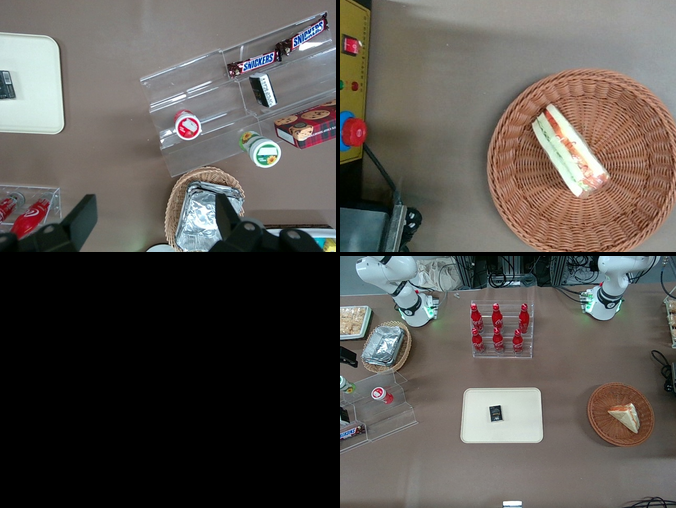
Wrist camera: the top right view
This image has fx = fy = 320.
lens-to-surface at x=633, y=24 distance - 49.3 cm
the red button @ x=355, y=132 z-depth - 48.9 cm
straight-line distance the surface at x=423, y=36 to the red button @ x=355, y=132 - 18.1 cm
range to the surface at x=410, y=162 - 54.5 cm
the surface at x=553, y=244 depth - 48.2 cm
